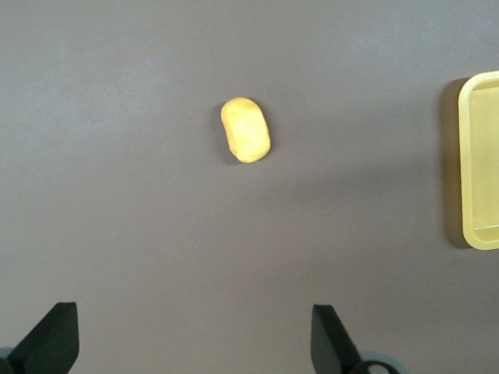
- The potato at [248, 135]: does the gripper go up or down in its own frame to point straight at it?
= up
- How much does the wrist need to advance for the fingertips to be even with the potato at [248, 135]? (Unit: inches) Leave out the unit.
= 15.0
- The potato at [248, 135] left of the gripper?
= No.
